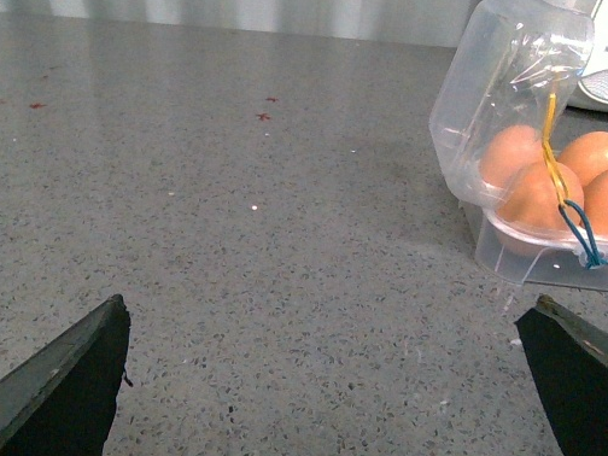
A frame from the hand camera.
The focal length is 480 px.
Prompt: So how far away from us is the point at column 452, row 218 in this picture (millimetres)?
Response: ~324 millimeters

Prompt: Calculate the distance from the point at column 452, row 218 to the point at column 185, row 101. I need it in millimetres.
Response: ~284 millimeters

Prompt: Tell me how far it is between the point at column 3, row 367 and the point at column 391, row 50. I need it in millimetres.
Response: ~646 millimeters

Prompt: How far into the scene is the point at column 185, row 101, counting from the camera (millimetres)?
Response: ~466 millimeters

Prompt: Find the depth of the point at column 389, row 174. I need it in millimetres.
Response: ~371 millimeters

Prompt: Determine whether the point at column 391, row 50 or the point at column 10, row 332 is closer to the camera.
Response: The point at column 10, row 332

